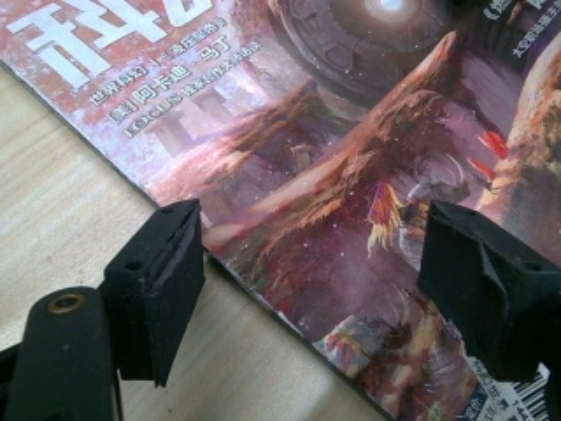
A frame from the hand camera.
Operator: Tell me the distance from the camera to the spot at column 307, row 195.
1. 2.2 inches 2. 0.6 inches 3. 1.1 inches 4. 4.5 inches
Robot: 4.
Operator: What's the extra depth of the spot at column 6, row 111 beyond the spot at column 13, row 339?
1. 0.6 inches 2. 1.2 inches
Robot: 2.
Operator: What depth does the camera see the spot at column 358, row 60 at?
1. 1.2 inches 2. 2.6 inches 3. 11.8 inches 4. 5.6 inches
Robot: 4.
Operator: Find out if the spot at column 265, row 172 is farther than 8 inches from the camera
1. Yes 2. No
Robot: 2.
